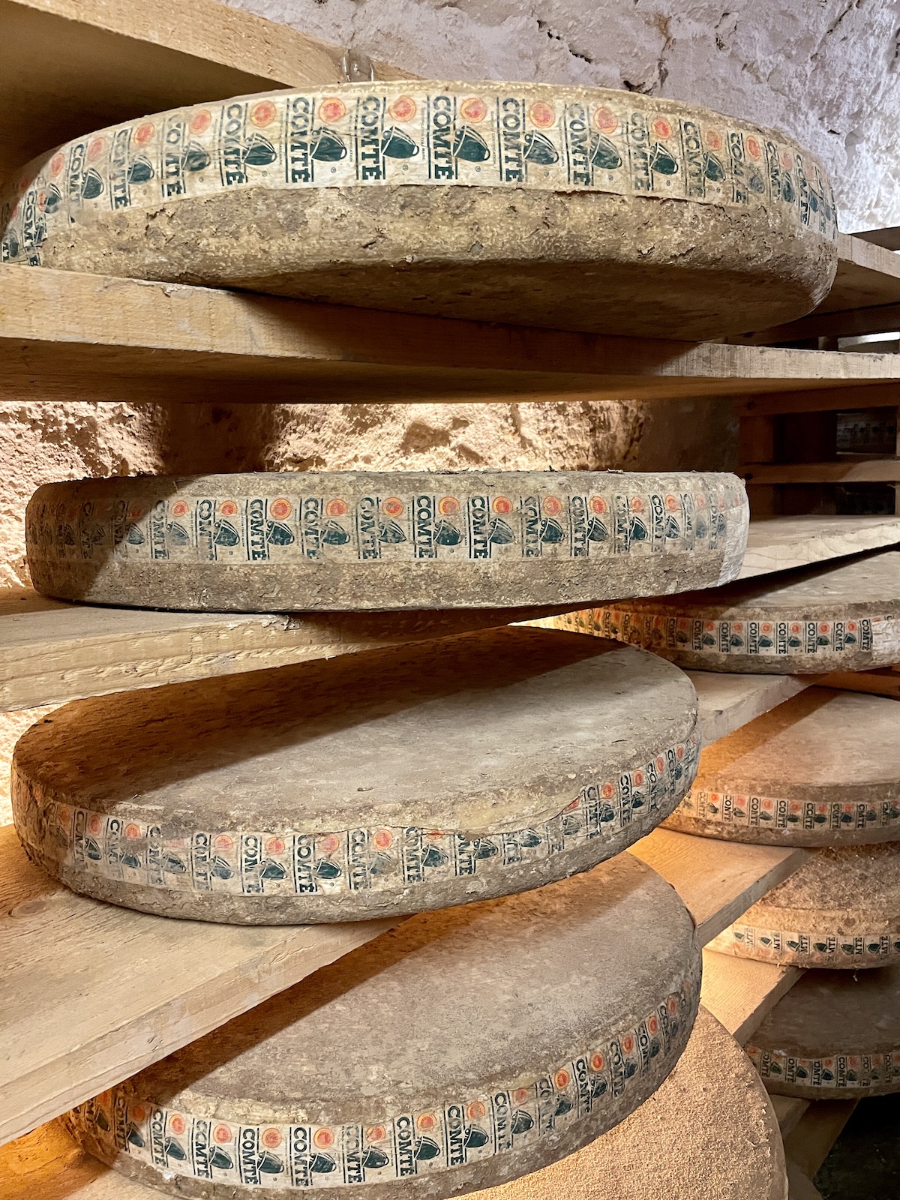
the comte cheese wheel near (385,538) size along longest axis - 62.0 cm
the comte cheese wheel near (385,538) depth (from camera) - 119.0 cm
